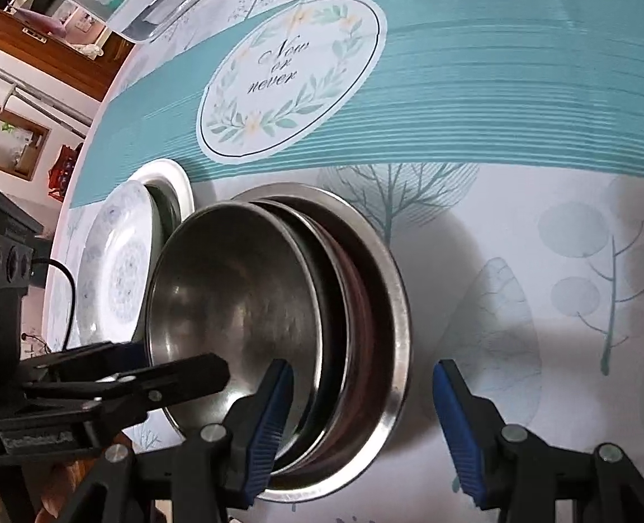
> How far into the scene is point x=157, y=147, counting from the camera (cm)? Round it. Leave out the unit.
35
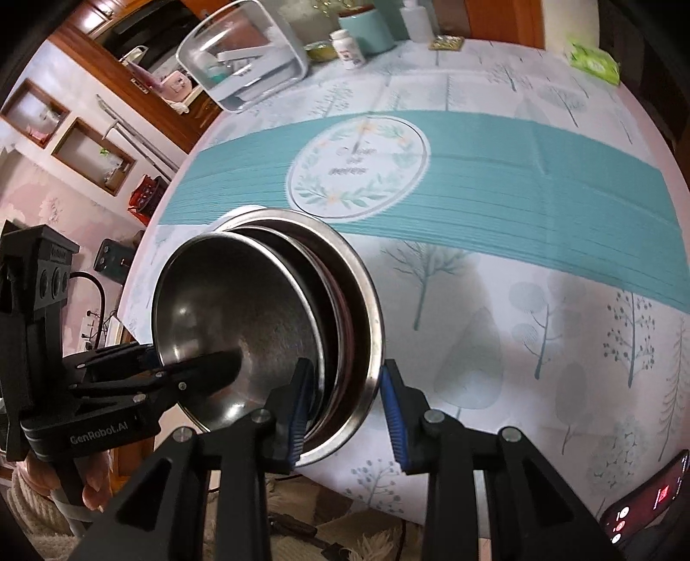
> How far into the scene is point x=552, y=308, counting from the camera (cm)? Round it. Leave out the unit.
18
